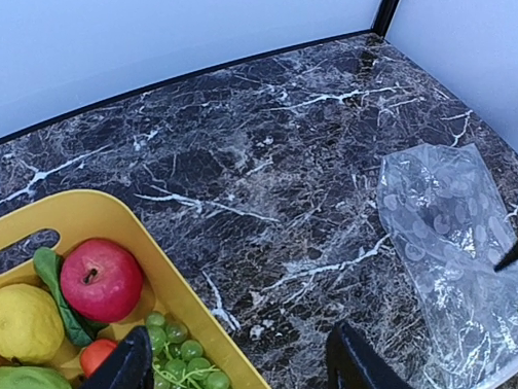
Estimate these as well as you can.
**Question:** Which horizontal and vertical shift centers the end effector on the lemon at 23,324?
**Answer:** Left by 17.1 centimeters and down by 12.9 centimeters

**Question:** From the tips of the fingers, how far forward along the approach axis is the lemon at 23,324?
**Answer:** 8.7 centimeters

